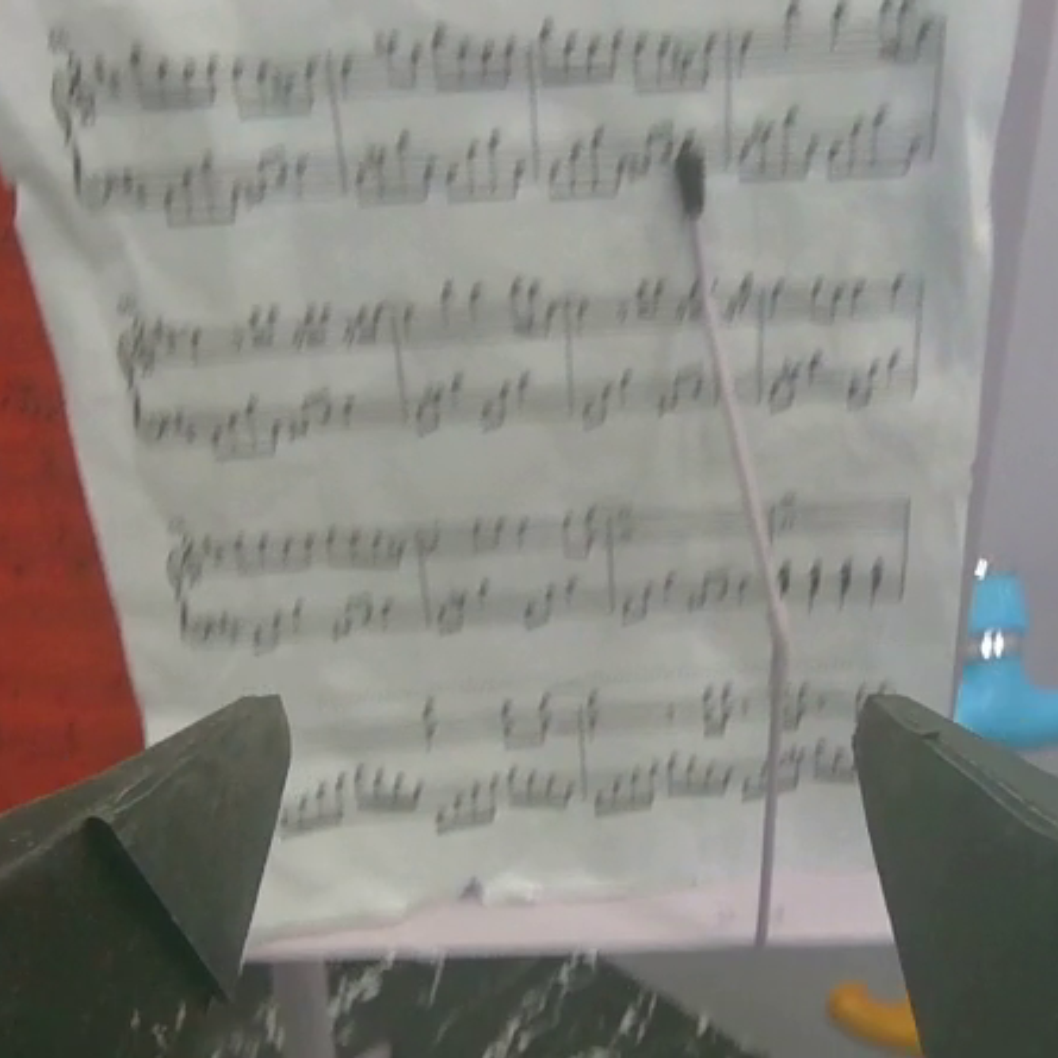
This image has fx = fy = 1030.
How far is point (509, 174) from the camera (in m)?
0.22
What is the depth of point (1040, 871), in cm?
9.0
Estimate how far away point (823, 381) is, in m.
0.24
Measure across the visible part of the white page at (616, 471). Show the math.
Real span ≈ 21.2 cm
Edges: (84, 471), (968, 471)
Apparent span = 968 - 84 = 884 px
